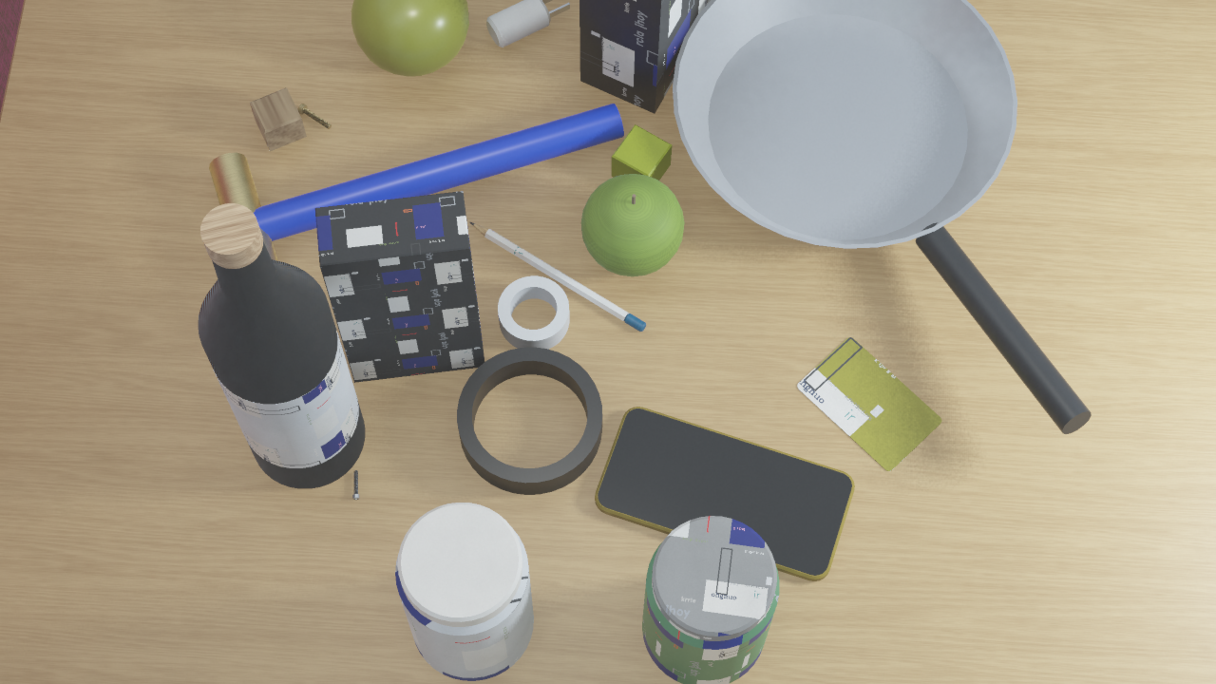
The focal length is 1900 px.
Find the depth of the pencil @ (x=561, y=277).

About 1.31 m.

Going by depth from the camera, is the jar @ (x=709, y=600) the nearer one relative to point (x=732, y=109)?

Yes.

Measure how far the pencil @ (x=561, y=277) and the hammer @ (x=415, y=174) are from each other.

About 0.13 m.

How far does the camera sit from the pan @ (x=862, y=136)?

About 1.36 m.

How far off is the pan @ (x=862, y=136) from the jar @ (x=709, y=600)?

About 0.41 m.

